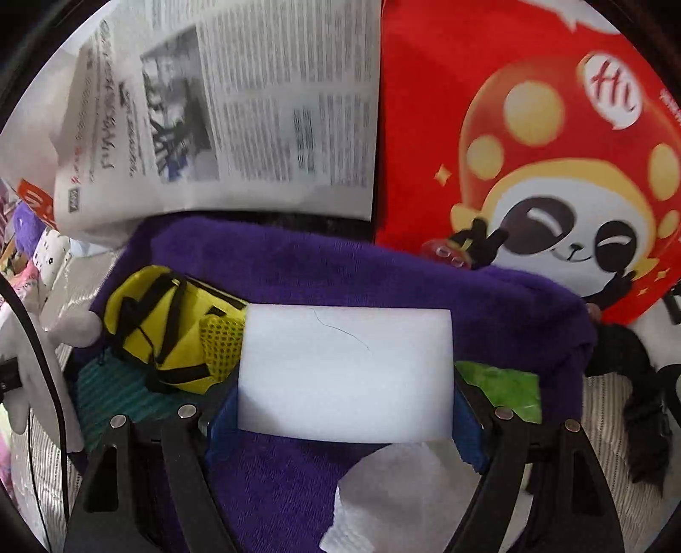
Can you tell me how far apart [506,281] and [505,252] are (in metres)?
0.016

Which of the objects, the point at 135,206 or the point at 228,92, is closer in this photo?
the point at 228,92

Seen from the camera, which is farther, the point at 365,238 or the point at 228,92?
the point at 365,238

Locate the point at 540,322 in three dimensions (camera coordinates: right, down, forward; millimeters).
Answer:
(108, 18, 115)

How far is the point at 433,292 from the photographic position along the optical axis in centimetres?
13.3

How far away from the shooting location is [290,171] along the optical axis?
12.7 cm

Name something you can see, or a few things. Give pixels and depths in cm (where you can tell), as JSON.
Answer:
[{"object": "green cloth", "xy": [115, 391]}, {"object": "green packet", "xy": [507, 387], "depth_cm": 10.1}, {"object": "white foam sponge", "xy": [345, 370], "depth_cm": 8.8}, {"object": "yellow pouch", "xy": [166, 332], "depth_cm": 12.1}, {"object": "purple towel", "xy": [383, 272], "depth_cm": 13.8}]

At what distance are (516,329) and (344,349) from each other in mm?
100

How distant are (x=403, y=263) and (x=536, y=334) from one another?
88 millimetres

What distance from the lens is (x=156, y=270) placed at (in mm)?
147

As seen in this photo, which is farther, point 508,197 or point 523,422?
point 508,197

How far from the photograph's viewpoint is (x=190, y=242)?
16.4 centimetres

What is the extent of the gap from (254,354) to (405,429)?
62 mm

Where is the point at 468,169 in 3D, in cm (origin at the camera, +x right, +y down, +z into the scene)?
(5.4, -5.3, 9.8)

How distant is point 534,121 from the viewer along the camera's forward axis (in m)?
0.067

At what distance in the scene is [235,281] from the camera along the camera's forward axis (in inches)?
6.40

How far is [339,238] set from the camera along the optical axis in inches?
5.75

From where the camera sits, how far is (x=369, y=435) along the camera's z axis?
0.082 metres
